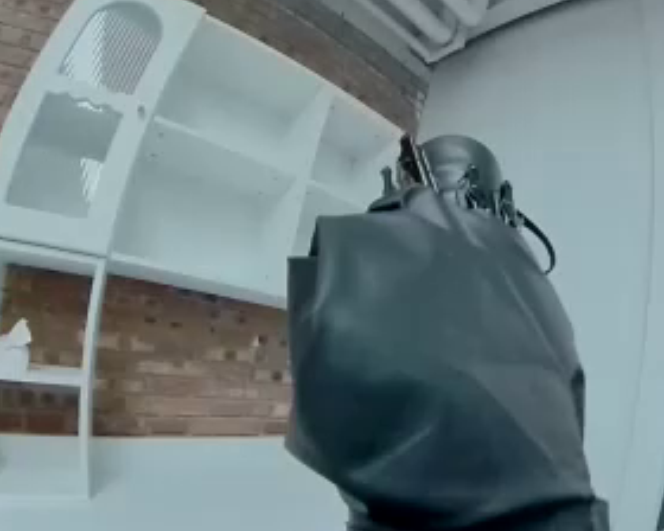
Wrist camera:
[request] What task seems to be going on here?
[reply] No clear task can be made out, as the camera just looks up past a dark covered object towards mostly empty shelves.
[request] Please tell me whether the point at (359, 276) or the point at (435, 392) is farther from the camera.
[reply] The point at (359, 276)
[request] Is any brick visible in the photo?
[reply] Yes, on the wall.
[request] Given the point at (439, 65) and the point at (530, 50), return the one closer to the camera.
[reply] The point at (530, 50)
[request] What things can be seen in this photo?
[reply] A dark covered object with black metal parts at its top, a white cabinet with shelves and a glass-paned door, a brick wall, something white on a low shelf, and pipes overhead.
[request] Range to the point at (349, 330)? (Unit: centimetres)
[reply] Around 8.8 centimeters
